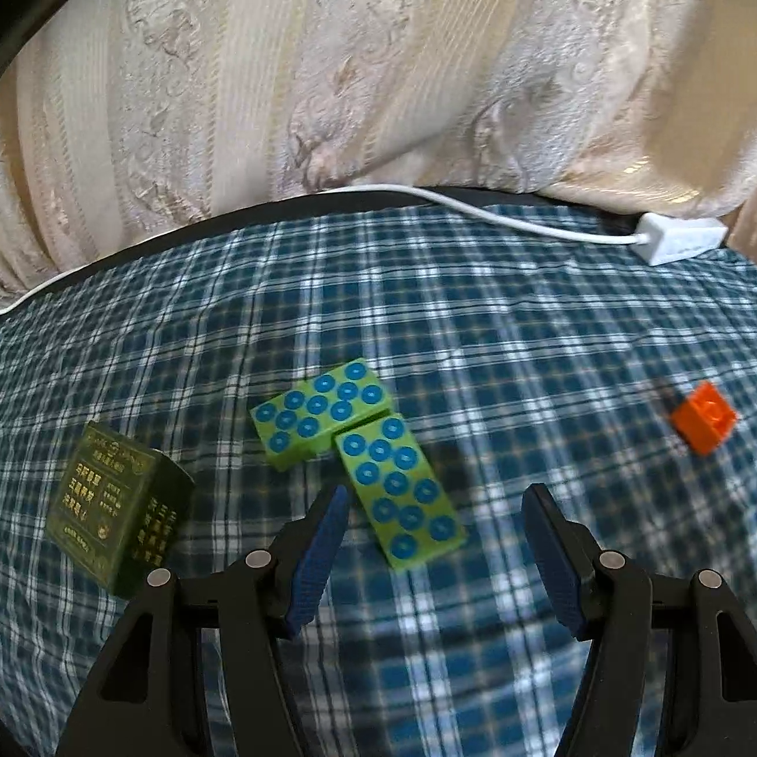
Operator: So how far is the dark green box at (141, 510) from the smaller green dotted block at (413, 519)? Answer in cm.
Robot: The distance is about 10.9 cm.
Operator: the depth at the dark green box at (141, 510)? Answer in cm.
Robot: Approximately 10.0 cm.
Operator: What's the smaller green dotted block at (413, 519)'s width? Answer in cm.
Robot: 2.9 cm or so.
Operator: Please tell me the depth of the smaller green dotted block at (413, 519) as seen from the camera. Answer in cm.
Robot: 12.6 cm.
